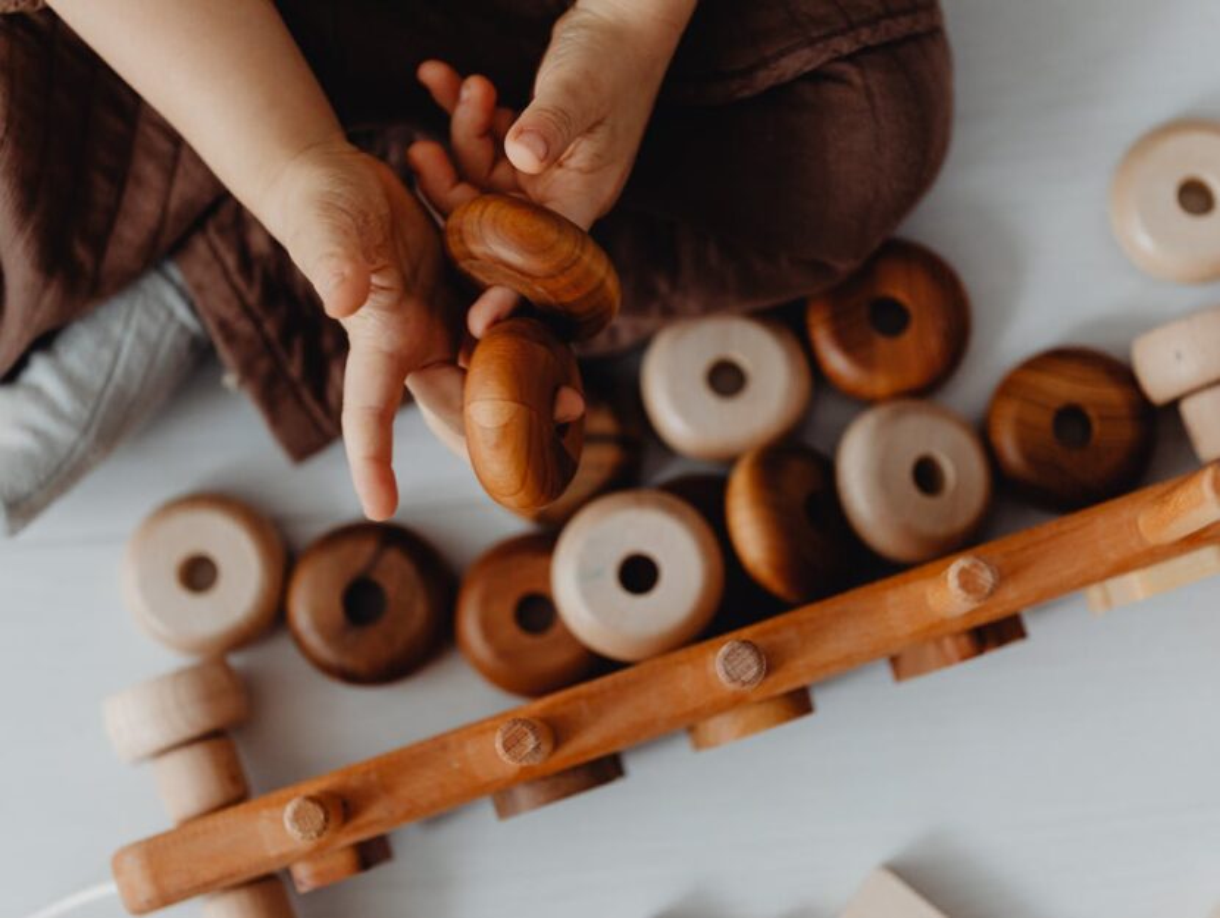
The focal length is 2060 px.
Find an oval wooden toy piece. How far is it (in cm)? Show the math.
Pixel: (521, 414)
Endpoints: (516, 319), (526, 508)
Apparent span = sqrt((526 - 516)^2 + (508 - 319)^2) = 189 px
Physical span ≈ 4.3 cm
Depth = focal length * physical span / apparent span = 2060 * 4.3 / 189 = 46.9 cm
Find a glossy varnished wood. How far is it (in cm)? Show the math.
Pixel: (1070, 428)
Endpoints: (988, 414), (1153, 441)
Apparent span = sqrt((1153 - 988)^2 + (441 - 414)^2) = 167 px
Physical span ≈ 4.9 cm
Depth = focal length * physical span / apparent span = 2060 * 4.9 / 167 = 60.4 cm
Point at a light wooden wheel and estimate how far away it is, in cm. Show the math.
Pixel: (637, 575)
Endpoints: (563, 617), (710, 530)
Apparent span = sqrt((710 - 563)^2 + (617 - 530)^2) = 171 px
Physical span ≈ 4.8 cm
Depth = focal length * physical span / apparent span = 2060 * 4.8 / 171 = 57.8 cm
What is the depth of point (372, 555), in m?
0.61
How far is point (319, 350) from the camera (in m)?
0.61
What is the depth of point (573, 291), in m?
0.47
